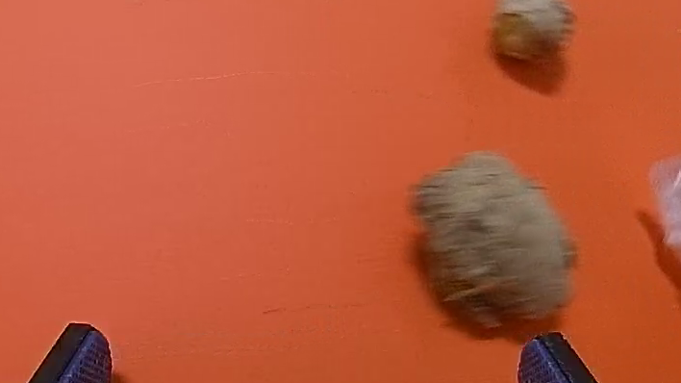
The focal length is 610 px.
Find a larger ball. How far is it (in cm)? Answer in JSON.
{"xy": [493, 241], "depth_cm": 16.4}
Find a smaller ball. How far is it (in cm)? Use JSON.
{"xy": [534, 21], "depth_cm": 20.3}
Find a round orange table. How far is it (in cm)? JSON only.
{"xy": [22, 130], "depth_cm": 18.2}
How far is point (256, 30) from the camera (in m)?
0.212
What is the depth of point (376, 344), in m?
0.173
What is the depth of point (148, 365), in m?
0.160
